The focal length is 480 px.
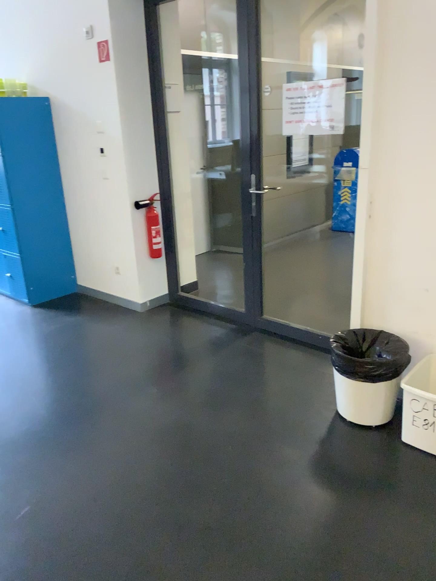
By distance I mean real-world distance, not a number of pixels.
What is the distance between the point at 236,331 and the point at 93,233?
1.62 metres

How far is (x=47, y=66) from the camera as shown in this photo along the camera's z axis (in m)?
4.05

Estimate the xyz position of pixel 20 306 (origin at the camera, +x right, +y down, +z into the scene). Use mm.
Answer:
(-1731, 196, 4258)

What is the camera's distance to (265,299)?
4.09 metres

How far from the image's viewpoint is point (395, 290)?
252cm

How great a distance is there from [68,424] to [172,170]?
7.40ft

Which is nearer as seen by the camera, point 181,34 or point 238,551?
point 238,551

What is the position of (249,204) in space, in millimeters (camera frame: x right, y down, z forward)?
(230, -560, 3391)

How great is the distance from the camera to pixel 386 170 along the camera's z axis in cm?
238

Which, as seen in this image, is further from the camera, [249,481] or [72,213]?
[72,213]

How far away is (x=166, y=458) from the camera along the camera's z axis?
2260mm

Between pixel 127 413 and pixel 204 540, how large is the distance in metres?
0.97

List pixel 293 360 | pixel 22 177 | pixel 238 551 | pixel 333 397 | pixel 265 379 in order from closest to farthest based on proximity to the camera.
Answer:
pixel 238 551, pixel 333 397, pixel 265 379, pixel 293 360, pixel 22 177

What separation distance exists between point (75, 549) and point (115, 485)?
0.33 metres

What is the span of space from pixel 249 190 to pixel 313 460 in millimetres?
1881

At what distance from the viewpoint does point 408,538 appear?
177cm

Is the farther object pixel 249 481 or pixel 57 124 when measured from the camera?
pixel 57 124

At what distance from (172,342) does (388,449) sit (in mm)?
1679

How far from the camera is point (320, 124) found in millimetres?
2928

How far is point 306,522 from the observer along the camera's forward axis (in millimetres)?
1855

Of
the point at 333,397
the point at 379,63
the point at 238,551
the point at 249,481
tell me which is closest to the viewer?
the point at 238,551

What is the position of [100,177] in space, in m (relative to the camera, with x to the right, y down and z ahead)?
(-0.97, -0.88, 3.99)

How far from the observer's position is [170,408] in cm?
265
